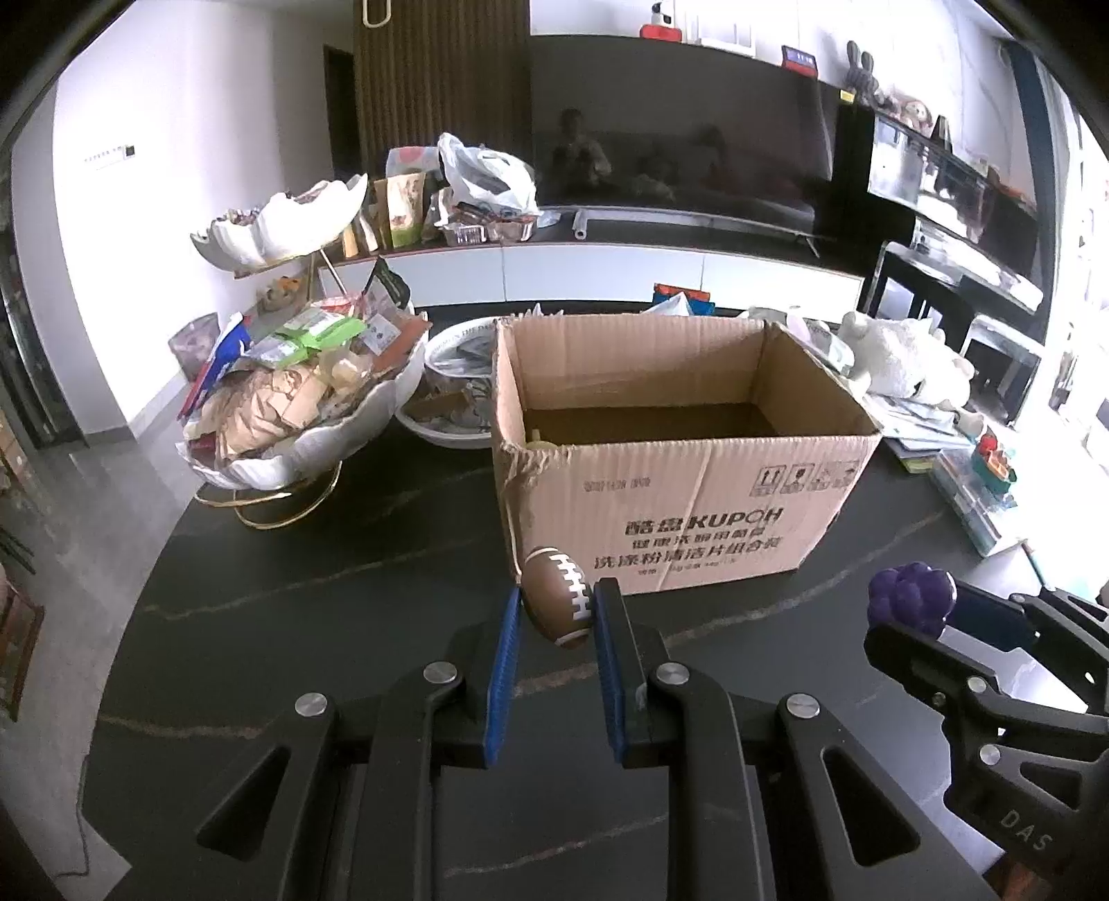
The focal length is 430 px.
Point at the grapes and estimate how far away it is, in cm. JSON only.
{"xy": [911, 596], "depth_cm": 10.5}
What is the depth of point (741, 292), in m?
1.25
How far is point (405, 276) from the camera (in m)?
1.24
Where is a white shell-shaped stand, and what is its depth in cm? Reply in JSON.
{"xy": [305, 414], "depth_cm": 29.2}
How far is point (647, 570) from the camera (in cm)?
28.0
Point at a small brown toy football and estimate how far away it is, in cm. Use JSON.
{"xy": [559, 596], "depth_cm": 11.5}
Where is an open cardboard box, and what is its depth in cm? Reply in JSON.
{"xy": [693, 505], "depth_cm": 23.3}
